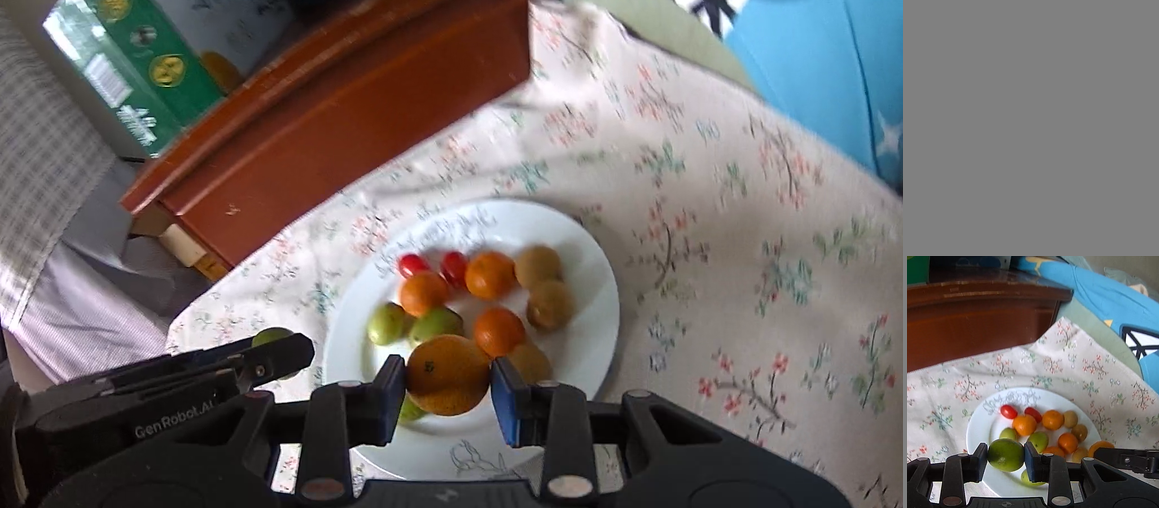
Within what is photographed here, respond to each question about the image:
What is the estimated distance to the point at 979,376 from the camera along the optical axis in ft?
1.06

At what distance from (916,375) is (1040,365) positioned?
0.827ft

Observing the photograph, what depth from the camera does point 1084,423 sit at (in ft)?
0.98

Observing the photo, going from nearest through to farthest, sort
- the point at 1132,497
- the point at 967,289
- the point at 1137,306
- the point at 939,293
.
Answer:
the point at 1132,497 → the point at 939,293 → the point at 967,289 → the point at 1137,306

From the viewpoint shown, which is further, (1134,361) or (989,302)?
(1134,361)

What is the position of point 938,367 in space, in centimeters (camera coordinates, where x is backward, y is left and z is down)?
(-30.7, 17.1, -3.0)

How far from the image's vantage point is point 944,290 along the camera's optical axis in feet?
0.72

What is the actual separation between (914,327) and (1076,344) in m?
0.33

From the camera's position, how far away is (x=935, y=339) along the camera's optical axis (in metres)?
0.28

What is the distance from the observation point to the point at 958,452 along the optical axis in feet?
0.70

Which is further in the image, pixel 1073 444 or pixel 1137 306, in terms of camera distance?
pixel 1137 306

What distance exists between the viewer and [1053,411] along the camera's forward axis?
0.914 feet

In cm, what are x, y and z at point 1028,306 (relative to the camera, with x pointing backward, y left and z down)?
(-36.1, 0.5, -15.6)

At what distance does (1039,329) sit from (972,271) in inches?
7.97

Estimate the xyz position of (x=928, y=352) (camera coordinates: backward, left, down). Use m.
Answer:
(-0.284, 0.178, -0.056)

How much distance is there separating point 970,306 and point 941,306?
0.161ft

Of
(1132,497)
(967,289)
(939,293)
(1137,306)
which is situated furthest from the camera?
(1137,306)

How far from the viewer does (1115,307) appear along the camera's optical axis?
1.072ft

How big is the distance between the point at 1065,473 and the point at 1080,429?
0.648 feet

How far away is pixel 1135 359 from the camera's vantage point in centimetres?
31.8

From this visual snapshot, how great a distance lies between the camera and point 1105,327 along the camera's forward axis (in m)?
0.36

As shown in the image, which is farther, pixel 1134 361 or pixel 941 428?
pixel 1134 361

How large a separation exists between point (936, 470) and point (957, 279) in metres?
0.27
